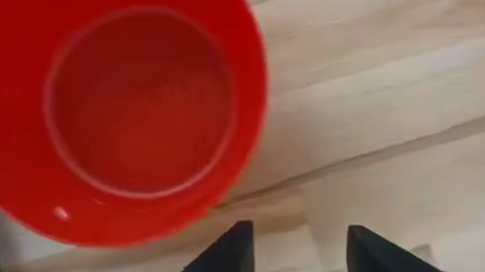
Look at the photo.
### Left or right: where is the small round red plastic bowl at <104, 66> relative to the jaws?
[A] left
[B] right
[A] left

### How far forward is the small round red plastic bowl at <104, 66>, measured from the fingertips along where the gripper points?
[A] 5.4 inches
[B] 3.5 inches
[B] 3.5 inches

